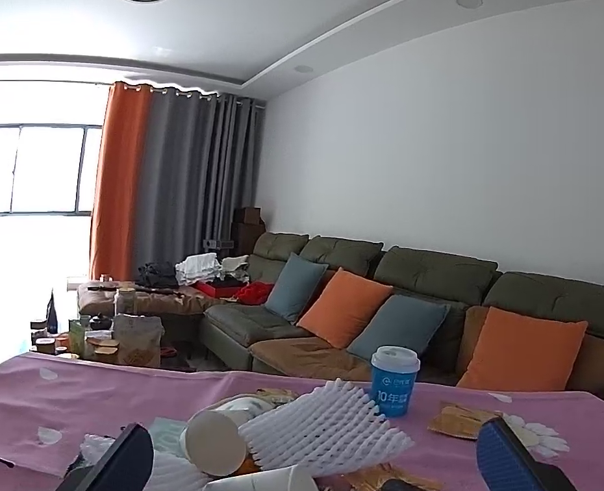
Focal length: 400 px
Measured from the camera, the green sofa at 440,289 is 6 feet away.
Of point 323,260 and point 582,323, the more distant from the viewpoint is point 323,260.
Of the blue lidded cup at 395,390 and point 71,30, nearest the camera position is the blue lidded cup at 395,390.
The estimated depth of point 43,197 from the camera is 12 feet.
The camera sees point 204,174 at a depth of 13 feet.
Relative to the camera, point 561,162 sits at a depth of 5 feet.
